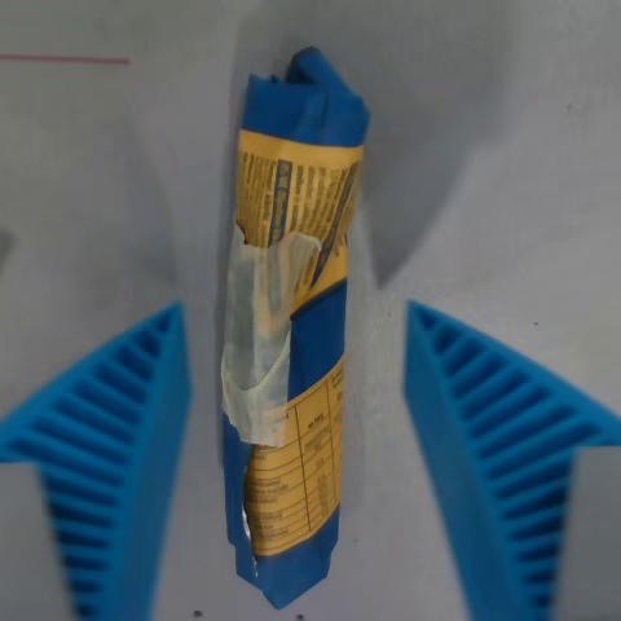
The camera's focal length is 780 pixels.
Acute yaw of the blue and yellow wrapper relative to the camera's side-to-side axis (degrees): 88
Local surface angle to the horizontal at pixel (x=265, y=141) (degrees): 50
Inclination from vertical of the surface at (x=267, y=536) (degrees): 81
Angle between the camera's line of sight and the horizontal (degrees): 65
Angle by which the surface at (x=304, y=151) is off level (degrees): 13
